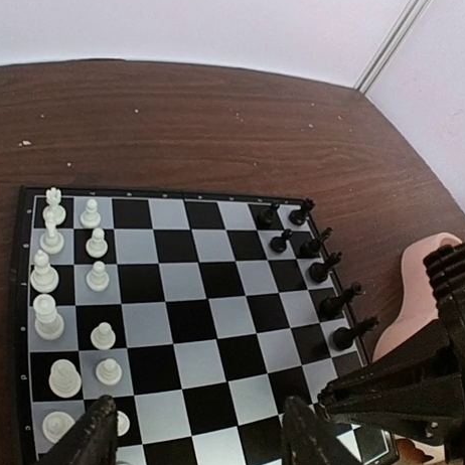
1. Along the gripper's forward direction, how far do the fingertips have left to the small square chessboard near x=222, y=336? Round it.
12 cm
2. Give the depth of the tiny white chessmen near x=43, y=279 relative to the camera. Round it.
21 cm
3. Would a move to the left bring the gripper in line with the tiny white chessmen near x=43, y=279?
Yep
4. On which side, left or right, of the fingers is the small square chessboard?
Right
